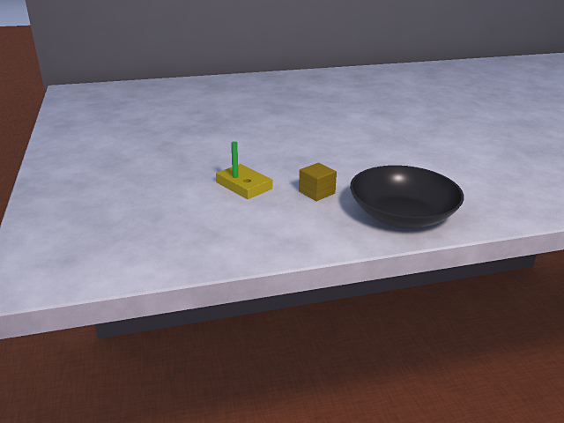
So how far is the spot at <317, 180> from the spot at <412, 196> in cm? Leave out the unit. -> 12.1
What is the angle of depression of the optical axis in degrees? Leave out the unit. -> 30
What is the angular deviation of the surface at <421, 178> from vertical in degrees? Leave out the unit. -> 34
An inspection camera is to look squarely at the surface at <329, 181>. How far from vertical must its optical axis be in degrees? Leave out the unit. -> 90
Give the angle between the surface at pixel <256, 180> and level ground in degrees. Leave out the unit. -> 1
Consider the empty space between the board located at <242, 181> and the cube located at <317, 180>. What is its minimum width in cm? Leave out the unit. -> 3.4
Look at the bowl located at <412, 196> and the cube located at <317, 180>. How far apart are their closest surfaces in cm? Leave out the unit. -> 2.4
